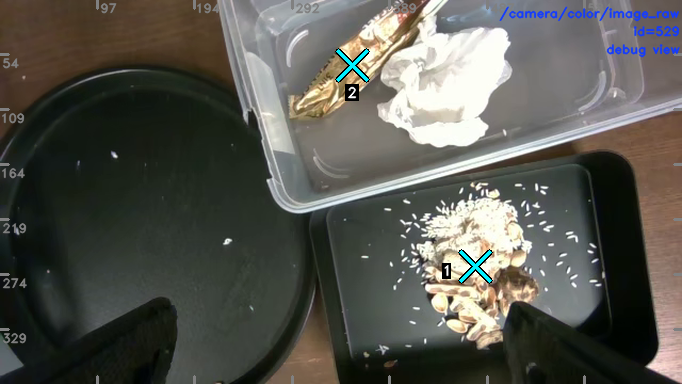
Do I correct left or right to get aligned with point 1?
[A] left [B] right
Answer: [B] right
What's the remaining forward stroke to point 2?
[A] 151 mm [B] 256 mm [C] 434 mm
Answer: [B] 256 mm
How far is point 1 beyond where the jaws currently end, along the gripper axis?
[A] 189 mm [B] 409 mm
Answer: [A] 189 mm
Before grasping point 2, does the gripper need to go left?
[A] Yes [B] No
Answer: [B] No
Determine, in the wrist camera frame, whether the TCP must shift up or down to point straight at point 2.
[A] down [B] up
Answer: [B] up
